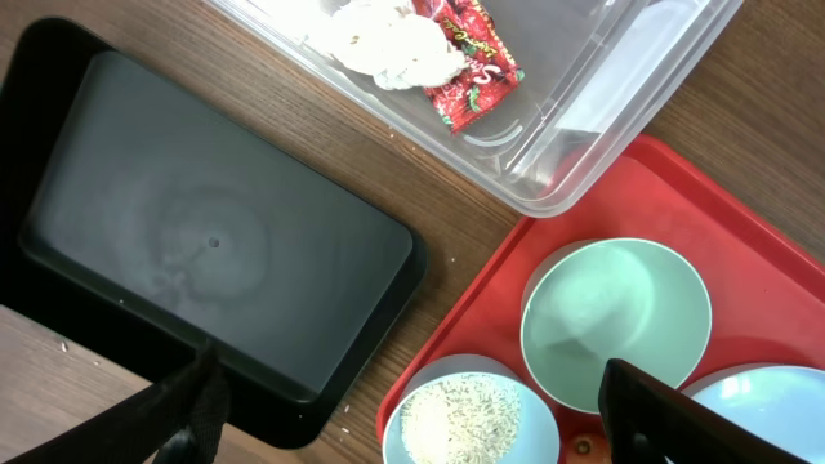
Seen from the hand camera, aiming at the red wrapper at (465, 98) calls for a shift up.
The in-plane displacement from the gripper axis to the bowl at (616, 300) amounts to 150 mm to the right and 107 mm down.
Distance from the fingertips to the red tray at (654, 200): 266 mm.
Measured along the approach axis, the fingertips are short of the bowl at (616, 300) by 183 mm.
